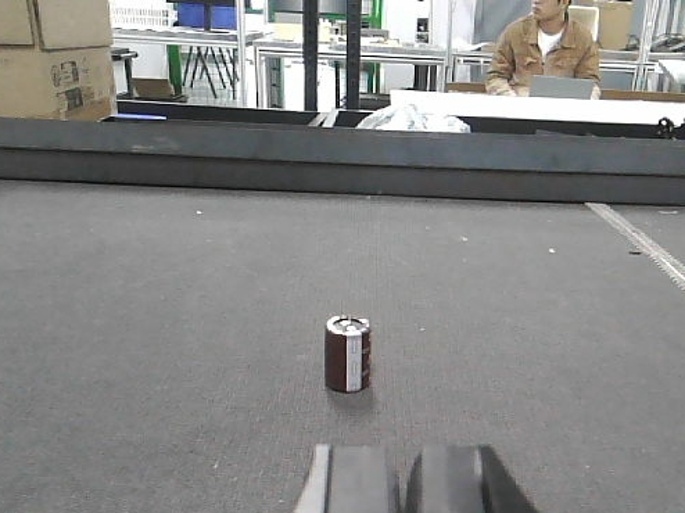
- Ignore everything else; how wide is the cylindrical capacitor in cm? Round it. Spell it out.
- three centimetres
